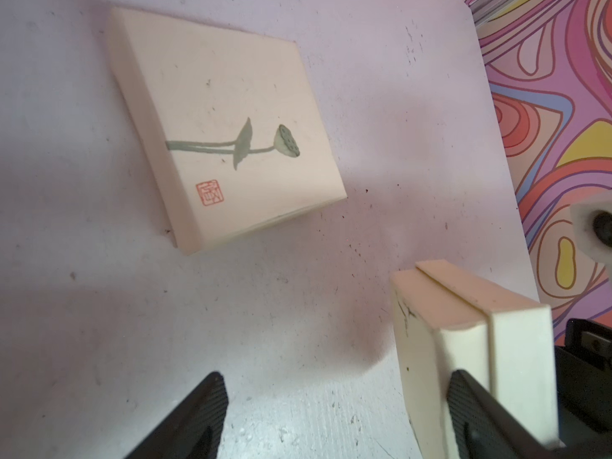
Say the depth of the spot at pixel (466, 96). Spell it out. seventeen inches
Say the depth of the spot at pixel (383, 418). Spell it out. eight inches
Say the depth of the spot at pixel (323, 297). Spell it out. seven inches
Say the depth of the spot at pixel (362, 40). Spell it out. eleven inches
Say the depth of the spot at pixel (501, 90). Spell it out. twenty-two inches
Say the depth of the spot at pixel (147, 210). Spell it out. five inches
need distance the spot at pixel (383, 418) to the spot at pixel (147, 210)
Spell it out. eight inches
